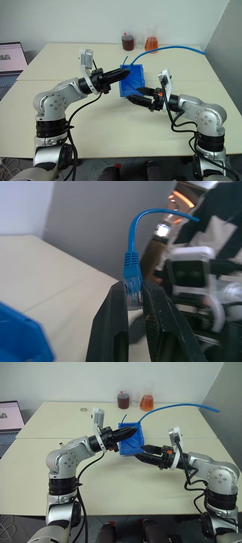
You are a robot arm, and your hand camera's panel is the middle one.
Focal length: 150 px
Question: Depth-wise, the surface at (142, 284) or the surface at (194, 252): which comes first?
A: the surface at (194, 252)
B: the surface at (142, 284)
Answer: B

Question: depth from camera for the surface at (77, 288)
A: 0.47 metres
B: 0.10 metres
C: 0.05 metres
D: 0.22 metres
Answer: A

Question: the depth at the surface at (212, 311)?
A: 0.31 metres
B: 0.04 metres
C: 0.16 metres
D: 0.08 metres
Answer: C

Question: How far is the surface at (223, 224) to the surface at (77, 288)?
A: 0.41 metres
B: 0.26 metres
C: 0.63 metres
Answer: C

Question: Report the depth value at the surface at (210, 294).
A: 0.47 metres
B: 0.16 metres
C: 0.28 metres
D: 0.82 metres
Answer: B

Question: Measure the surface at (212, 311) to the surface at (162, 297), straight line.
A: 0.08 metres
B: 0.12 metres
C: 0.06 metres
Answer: B

